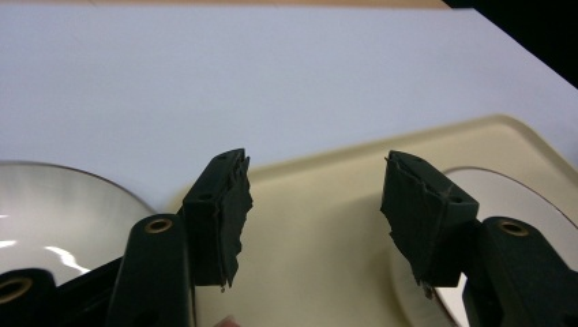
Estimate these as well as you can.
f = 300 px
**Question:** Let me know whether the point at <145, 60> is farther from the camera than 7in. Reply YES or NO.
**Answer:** YES

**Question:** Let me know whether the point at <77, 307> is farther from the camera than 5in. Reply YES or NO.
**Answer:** NO

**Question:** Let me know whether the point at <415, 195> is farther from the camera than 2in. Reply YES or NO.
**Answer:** YES

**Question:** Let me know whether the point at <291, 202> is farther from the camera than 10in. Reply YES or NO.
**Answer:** NO

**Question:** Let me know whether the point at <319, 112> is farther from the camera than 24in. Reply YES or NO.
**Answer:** NO

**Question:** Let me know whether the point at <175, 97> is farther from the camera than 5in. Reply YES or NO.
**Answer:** YES

